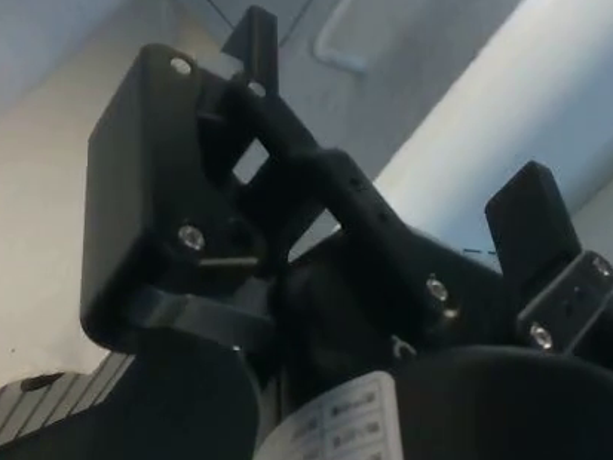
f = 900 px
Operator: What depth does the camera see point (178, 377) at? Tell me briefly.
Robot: 49.1 inches from the camera.
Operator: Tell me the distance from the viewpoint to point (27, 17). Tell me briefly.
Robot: Estimated at 20.4 inches.
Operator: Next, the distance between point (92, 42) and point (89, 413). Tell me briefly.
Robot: Roughly 28.7 inches.
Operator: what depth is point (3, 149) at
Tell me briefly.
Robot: 24.2 inches from the camera.
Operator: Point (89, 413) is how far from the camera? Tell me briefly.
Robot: Maybe 47.2 inches.
